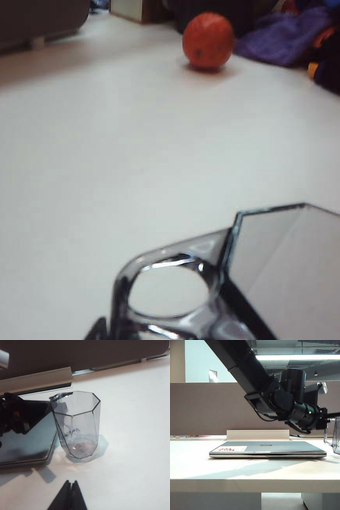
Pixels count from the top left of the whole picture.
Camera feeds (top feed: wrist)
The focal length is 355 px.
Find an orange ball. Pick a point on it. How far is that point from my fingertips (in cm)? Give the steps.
Where the fingertips would meet: at (115, 331), depth ≈ 9.5 cm
Orange ball: at (208, 42), depth ≈ 50.7 cm
Forward = object depth − fingertip depth = 50.7 − 9.5 = 41.2 cm
Right of the fingertips ≈ 9.3 cm
Down from the fingertips ≈ -24.7 cm
Distance = √(forward² + right² + down²) = √(41.2² + 9.3² + (-24.7)²) = 48.9 cm
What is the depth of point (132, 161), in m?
0.34
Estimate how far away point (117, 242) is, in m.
0.26
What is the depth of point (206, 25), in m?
0.50
